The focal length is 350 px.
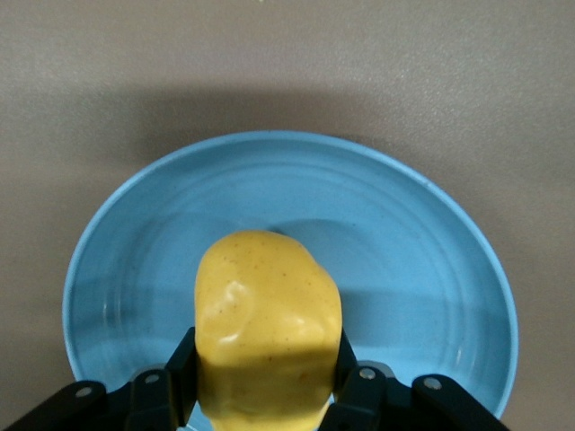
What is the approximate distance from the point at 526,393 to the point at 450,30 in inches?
6.58

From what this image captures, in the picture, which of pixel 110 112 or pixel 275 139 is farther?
pixel 110 112

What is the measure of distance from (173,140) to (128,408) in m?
0.10

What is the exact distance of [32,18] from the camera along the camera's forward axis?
138mm

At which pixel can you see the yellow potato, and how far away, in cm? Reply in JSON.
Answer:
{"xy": [268, 327], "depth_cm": 10.9}

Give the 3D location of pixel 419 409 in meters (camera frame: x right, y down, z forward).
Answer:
(0.038, 0.057, 0.102)

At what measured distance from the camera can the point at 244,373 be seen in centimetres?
11.2

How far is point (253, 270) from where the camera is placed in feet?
0.37

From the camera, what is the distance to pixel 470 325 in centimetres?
14.4

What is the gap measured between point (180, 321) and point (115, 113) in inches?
3.84

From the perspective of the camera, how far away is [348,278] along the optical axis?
151 millimetres

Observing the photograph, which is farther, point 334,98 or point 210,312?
point 334,98

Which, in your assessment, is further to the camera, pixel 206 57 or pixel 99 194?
pixel 99 194

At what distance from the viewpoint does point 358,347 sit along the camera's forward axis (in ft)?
0.52

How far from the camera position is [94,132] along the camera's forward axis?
149 millimetres

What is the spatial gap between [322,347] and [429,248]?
0.198ft

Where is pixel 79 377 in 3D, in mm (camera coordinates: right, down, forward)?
(-99, 76, 162)

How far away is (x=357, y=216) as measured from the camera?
141 mm
